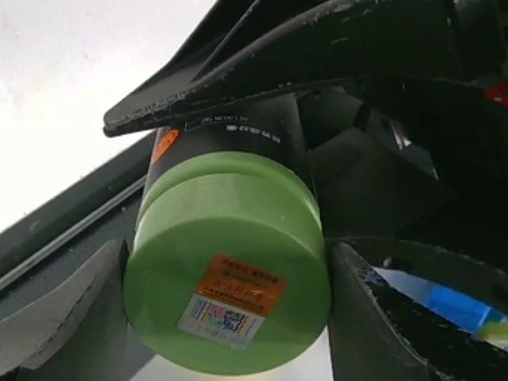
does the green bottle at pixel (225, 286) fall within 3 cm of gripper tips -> Yes.
